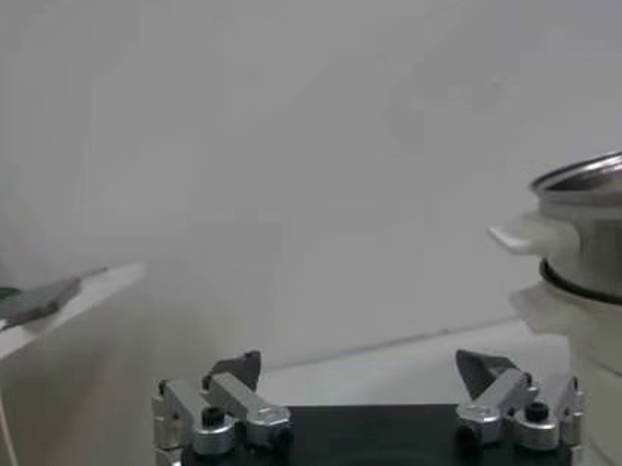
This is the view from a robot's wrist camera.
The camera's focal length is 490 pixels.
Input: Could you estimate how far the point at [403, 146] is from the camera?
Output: ~0.69 m.
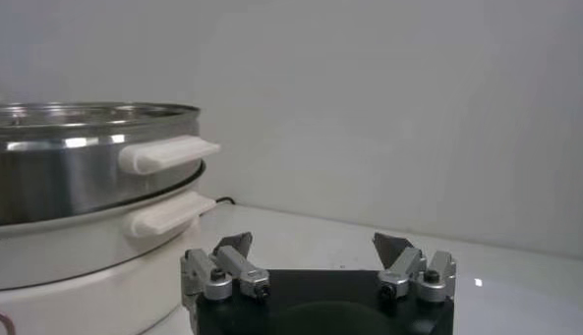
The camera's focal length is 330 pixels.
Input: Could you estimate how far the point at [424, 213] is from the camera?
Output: ~0.57 m.
